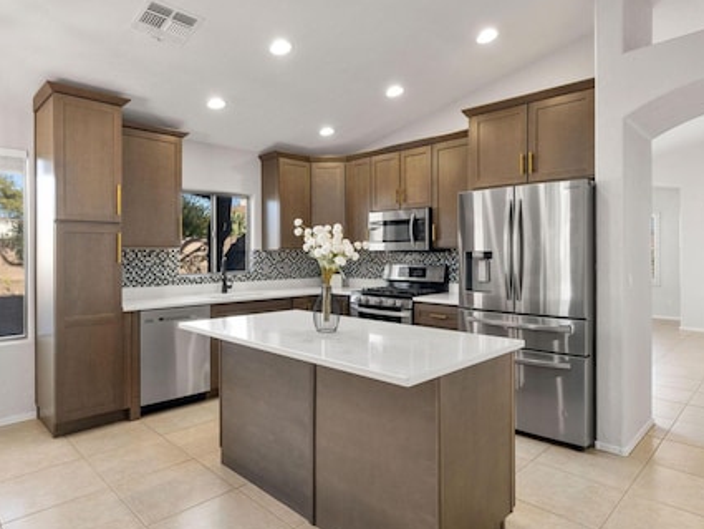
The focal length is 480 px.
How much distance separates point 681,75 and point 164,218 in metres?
3.98

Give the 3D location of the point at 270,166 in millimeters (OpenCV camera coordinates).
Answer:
(-936, -1111, 5354)

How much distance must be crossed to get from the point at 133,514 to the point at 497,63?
4.47 metres

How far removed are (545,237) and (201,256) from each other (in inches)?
131

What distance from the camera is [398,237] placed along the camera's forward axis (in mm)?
5146

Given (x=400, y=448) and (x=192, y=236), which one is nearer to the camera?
(x=400, y=448)

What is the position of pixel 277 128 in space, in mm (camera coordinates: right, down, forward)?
(-794, -1424, 4940)

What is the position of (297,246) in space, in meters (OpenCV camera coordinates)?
(-0.65, -0.21, 5.53)

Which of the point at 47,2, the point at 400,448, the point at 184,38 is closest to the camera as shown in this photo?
the point at 400,448

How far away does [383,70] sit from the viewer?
4.23 m

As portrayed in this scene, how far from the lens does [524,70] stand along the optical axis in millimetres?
4610

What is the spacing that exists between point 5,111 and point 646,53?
4.64 metres

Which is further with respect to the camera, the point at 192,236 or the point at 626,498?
the point at 192,236

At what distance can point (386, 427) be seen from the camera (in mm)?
2081

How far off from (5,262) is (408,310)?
3.48m

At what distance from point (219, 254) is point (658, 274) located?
8220mm

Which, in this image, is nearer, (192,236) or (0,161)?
(0,161)

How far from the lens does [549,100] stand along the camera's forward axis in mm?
3719

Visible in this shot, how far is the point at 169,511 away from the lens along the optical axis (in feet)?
8.20

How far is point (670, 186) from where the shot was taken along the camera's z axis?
27.7ft

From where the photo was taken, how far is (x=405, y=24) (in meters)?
3.56

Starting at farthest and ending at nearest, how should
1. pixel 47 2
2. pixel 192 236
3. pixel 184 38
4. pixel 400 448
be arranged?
pixel 192 236 → pixel 184 38 → pixel 47 2 → pixel 400 448

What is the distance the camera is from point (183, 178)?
4725mm
